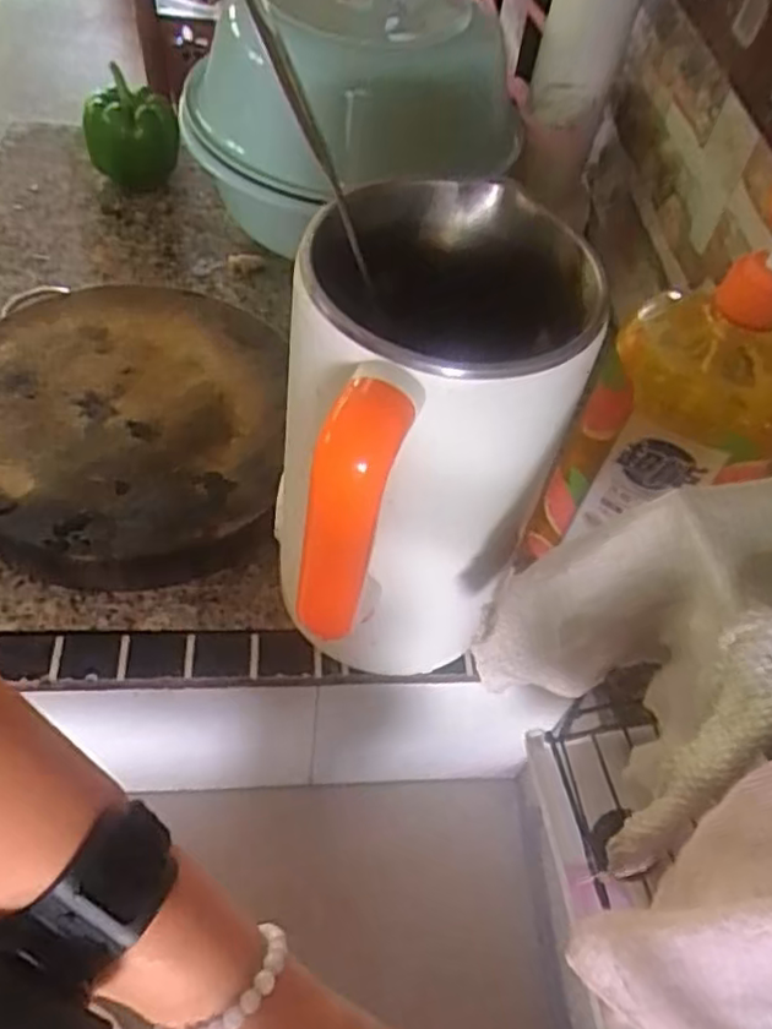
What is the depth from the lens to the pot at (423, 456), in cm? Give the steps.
Edge pixels: (457, 181), (419, 676)
Actual span across the view ≈ 26.5 cm
Span in the image = sqrt((457 - 419)^2 + (676 - 181)^2) = 496 px
Focal length ≈ 790 px
Depth = focal length * actual span / span in the image = 790 * 26.5 / 496 = 42.2 cm
